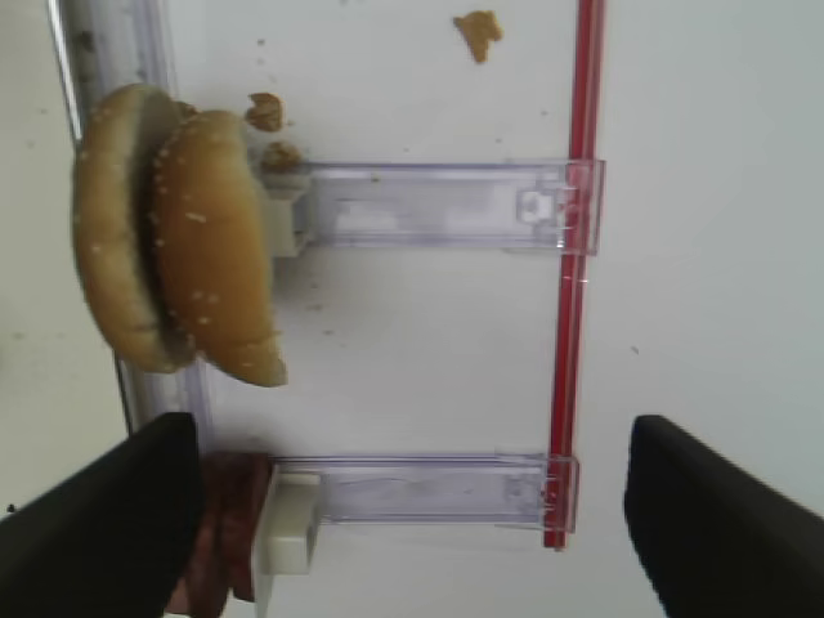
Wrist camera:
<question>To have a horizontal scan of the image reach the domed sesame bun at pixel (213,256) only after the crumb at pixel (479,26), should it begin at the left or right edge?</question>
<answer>Right</answer>
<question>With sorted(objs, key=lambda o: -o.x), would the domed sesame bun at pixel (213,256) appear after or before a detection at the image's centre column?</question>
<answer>After</answer>
